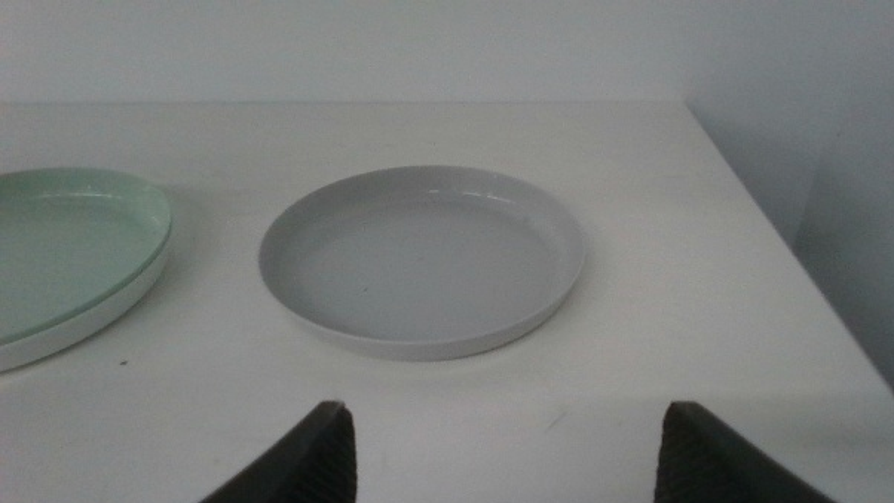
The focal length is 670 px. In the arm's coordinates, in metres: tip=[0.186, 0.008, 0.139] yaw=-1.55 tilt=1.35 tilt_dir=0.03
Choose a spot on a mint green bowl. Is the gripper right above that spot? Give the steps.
Mint green bowl: at (67, 260)
Spot straight below the gripper: below the picture
Error right in the picture ≈ -0.259 m
Error up in the picture ≈ 0.262 m
Picture right, in the arm's axes = (cos(yaw), sin(yaw)) = (cos(-1.55), sin(-1.55)) = (0.021, -1.000)
Picture up, in the arm's axes = (-sin(yaw), cos(yaw)) = (1.000, 0.021)
Move = error right · picture right + error up · picture up = -0.259 · (0.021, -1.000) + 0.262 · (1.000, 0.021) = (0.257, 0.265) m
Goal = tip + move = (0.186, 0.008) + (0.257, 0.265) = (0.443, 0.273) m
Length of the move = √(0.257² + 0.265²) = 0.369 m
Lined up (within 0.02 m)? 0.369 ≥ 0.02, so no
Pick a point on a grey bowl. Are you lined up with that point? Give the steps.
Grey bowl: at (421, 258)
Spot straight below the gripper: below the picture
Error right in the picture ≈ -0.044 m
Error up in the picture ≈ 0.263 m
Picture right, in the arm's axes = (cos(yaw), sin(yaw)) = (cos(-1.55), sin(-1.55)) = (0.021, -1.000)
Picture up, in the arm's axes = (-sin(yaw), cos(yaw)) = (1.000, 0.021)
Move = error right · picture right + error up · picture up = -0.044 · (0.021, -1.000) + 0.263 · (1.000, 0.021) = (0.262, 0.050) m
Goal = tip + move = (0.186, 0.008) + (0.262, 0.050) = (0.448, 0.058) m
Length of the move = √(0.262² + 0.050²) = 0.267 m
Lined up (within 0.02 m)? 0.267 ≥ 0.02, so no
